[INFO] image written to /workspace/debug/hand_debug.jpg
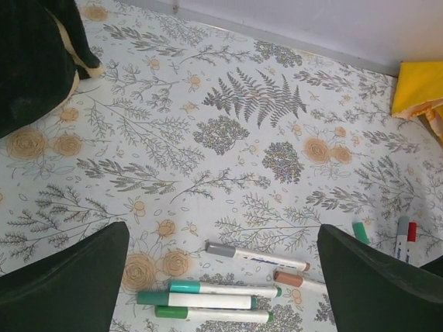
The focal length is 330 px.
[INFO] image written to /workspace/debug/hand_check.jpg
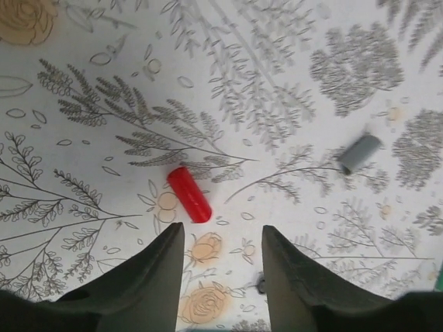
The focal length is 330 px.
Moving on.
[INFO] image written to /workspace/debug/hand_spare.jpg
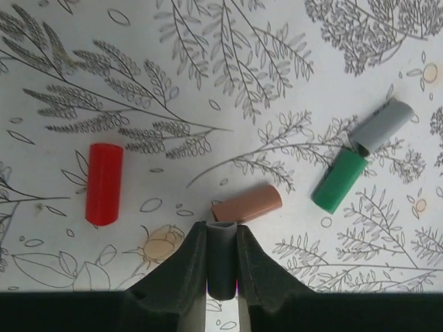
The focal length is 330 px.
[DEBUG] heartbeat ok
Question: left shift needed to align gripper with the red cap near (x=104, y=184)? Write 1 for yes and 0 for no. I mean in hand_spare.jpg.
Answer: 1

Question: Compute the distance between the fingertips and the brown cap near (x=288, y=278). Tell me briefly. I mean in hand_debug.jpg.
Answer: The gap is 9.8 inches.

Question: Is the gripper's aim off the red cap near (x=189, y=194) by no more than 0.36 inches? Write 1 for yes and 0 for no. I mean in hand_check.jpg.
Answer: 0

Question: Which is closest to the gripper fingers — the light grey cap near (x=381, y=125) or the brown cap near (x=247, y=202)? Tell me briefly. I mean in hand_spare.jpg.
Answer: It's the brown cap.

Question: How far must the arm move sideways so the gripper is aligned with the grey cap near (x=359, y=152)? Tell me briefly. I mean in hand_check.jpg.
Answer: 3.4 inches right, more or less.

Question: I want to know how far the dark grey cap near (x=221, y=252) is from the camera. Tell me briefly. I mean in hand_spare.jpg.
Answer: Somewhere near 5.0 inches.

